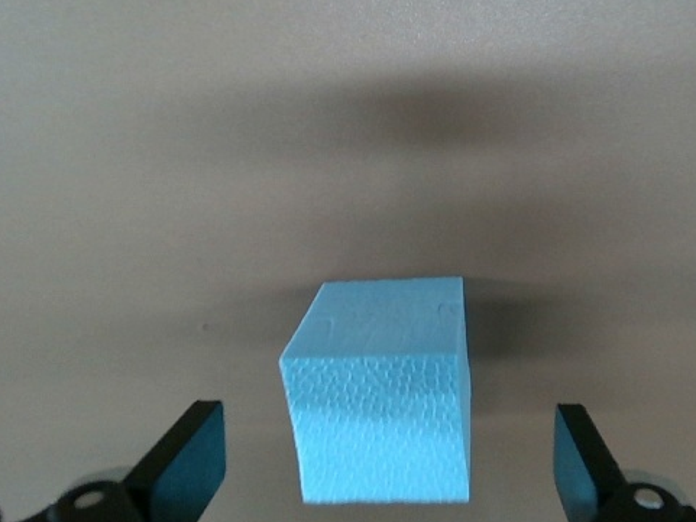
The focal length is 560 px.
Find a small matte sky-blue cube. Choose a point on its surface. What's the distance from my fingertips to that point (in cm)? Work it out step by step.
Where the fingertips would meet: at (391, 414), depth ≈ 16.4 cm
Small matte sky-blue cube: at (375, 376), depth ≈ 18.2 cm
Forward = object depth − fingertip depth = 18.2 − 16.4 = 1.8 cm
Right of the fingertips ≈ -0.6 cm
Down from the fingertips ≈ -0.6 cm
Straight-line distance = √(forward² + right² + down²) = √(1.8² + (-0.6)² + (-0.6)²) = 2.0 cm
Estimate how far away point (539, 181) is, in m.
0.222
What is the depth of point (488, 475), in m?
0.266
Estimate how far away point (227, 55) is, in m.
0.216
